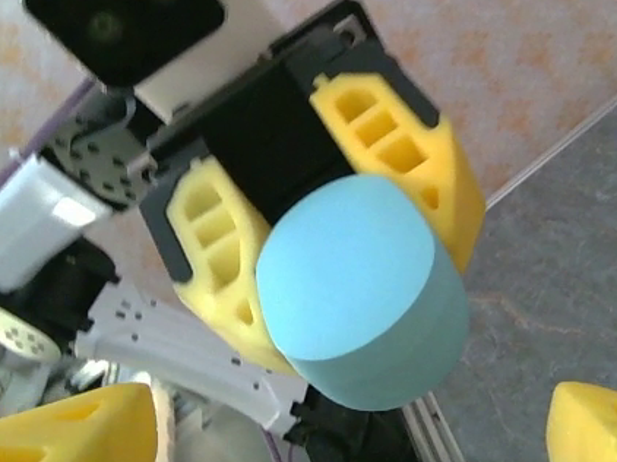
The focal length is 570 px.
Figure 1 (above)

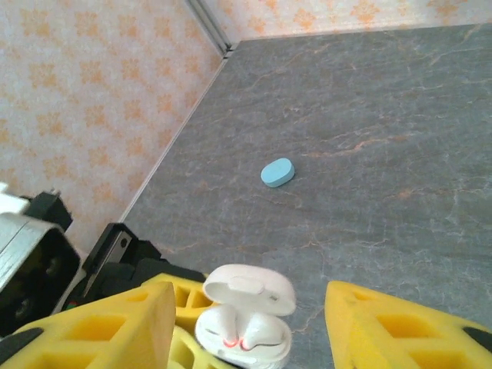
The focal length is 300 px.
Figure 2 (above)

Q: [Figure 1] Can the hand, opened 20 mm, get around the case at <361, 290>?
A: no
